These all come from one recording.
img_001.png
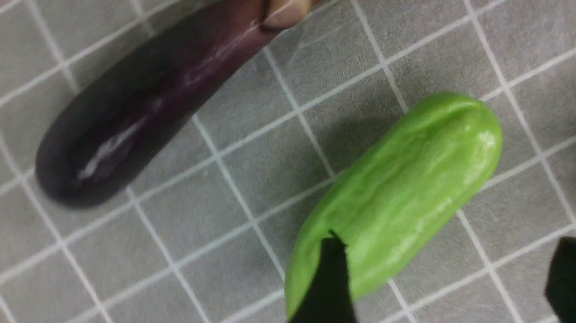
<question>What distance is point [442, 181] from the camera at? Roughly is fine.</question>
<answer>About 16 cm.</answer>
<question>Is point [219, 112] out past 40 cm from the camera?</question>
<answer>Nope.</answer>
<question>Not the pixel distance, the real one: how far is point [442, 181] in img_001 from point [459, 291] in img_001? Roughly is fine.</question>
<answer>About 8 cm.</answer>
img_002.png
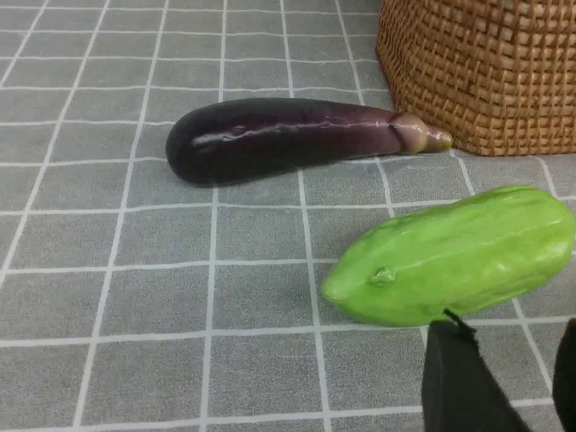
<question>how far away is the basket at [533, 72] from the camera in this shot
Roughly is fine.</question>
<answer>About 30 cm.</answer>
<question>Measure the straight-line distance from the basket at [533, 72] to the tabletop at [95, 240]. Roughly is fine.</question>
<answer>About 25 cm.</answer>
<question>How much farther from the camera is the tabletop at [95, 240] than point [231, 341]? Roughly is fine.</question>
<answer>About 4 cm.</answer>
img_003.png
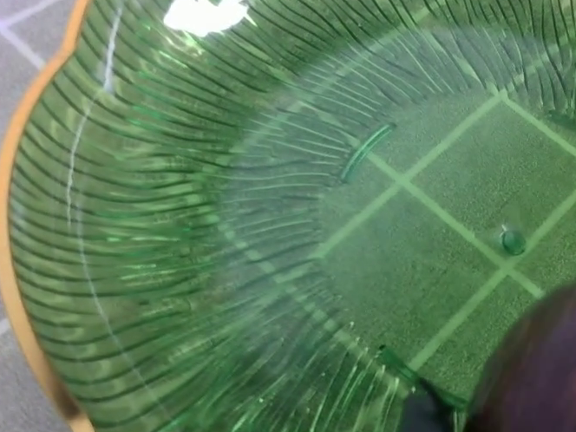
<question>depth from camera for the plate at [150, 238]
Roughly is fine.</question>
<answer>About 21 cm.</answer>
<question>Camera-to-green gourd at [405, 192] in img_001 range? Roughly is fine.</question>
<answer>About 16 cm.</answer>
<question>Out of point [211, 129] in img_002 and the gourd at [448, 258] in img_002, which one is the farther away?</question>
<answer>Point [211, 129] in img_002.</answer>
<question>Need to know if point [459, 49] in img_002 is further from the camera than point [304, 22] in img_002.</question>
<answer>Nope.</answer>
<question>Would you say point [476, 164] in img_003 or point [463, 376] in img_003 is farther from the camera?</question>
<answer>Point [476, 164] in img_003.</answer>
